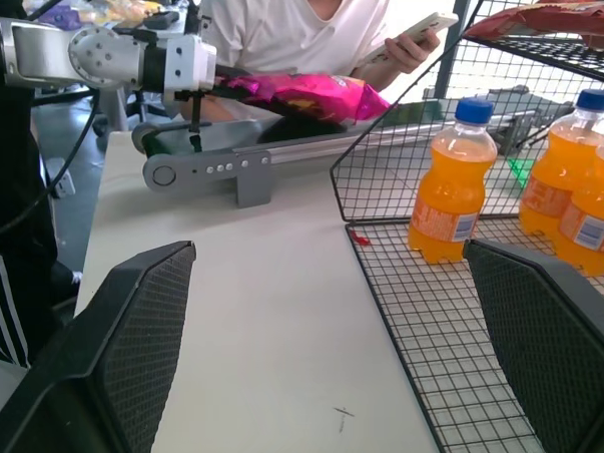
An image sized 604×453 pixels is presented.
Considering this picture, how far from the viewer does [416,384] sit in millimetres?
287

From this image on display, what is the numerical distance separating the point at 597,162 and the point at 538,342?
374 millimetres

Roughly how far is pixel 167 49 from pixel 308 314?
284 millimetres

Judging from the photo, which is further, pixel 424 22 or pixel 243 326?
pixel 424 22

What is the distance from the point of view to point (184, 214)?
462 mm

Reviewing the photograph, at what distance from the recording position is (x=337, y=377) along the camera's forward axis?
0.960 feet

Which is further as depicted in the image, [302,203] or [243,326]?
[302,203]

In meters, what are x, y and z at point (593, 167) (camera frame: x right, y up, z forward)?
(0.273, 0.055, 0.369)

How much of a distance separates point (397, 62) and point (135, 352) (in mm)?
857

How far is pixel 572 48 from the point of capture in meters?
0.29

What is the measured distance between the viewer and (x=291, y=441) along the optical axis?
25.2 centimetres

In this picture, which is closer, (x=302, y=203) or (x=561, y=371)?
(x=561, y=371)

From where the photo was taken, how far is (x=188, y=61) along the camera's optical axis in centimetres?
37.3

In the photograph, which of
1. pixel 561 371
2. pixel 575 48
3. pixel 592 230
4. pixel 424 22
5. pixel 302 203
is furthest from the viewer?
pixel 424 22

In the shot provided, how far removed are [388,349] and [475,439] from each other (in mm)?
84

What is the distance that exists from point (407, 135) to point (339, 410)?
0.38m

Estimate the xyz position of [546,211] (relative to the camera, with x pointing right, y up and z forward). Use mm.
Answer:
(265, 16, 428)

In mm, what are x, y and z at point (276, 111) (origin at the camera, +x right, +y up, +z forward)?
(-31, 145, 499)

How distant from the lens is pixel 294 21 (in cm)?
79.8

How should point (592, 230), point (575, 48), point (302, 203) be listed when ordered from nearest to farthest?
point (575, 48) → point (592, 230) → point (302, 203)

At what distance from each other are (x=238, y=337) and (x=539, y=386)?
0.27 m

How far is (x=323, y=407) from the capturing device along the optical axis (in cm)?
27.3

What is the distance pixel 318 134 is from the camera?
0.49m
